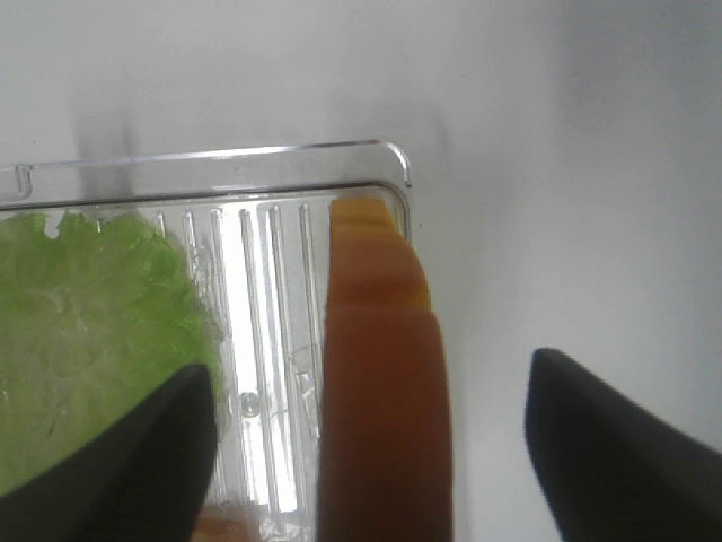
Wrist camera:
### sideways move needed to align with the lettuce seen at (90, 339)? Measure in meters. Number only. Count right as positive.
-0.091

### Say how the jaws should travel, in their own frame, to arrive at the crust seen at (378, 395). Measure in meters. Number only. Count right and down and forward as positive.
[0.002, -0.023, -0.032]

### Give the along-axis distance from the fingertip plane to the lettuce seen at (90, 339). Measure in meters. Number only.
0.072

